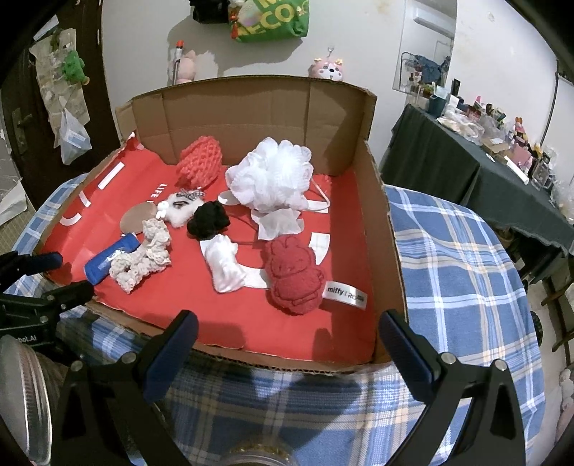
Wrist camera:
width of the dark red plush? approximately 4.2 cm
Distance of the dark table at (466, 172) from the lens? approximately 46.0 cm
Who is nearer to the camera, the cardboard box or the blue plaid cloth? the cardboard box
